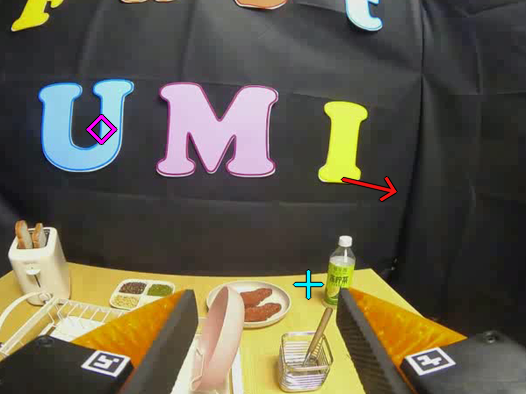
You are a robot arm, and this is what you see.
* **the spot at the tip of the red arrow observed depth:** 38.1 in
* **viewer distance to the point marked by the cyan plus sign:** 29.1 in
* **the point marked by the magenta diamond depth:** 28.4 in
